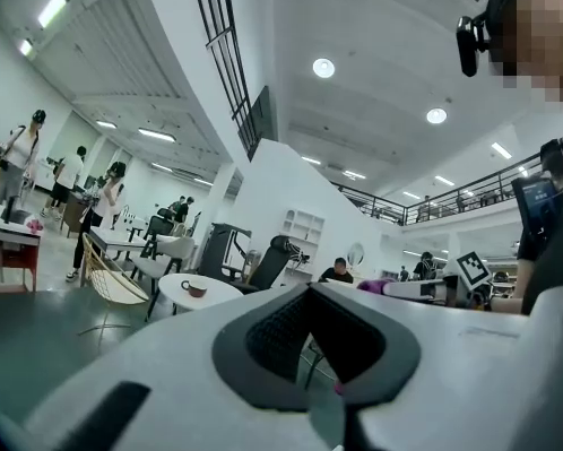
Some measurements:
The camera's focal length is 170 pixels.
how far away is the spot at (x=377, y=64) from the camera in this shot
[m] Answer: 2.818 metres
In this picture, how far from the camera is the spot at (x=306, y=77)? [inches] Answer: 159.0 inches
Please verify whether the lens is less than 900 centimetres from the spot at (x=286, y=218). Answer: yes
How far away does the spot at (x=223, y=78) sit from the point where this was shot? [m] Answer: 2.165 metres
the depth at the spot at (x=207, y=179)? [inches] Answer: 208.1 inches
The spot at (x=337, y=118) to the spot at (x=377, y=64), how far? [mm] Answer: 2494 millimetres
